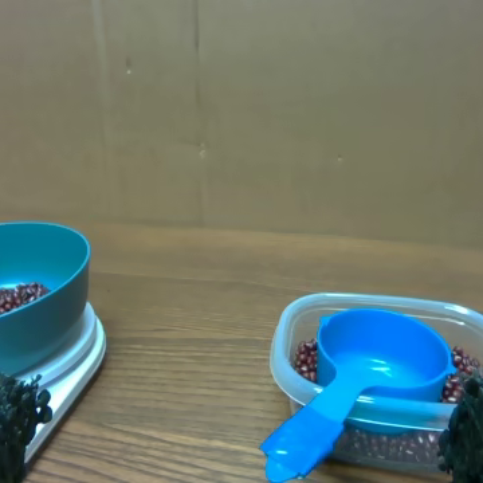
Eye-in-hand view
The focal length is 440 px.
### Should the jaws be shifted right to match up with the small blue scoop seen at (384,357)? Answer in JSON.
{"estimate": true}

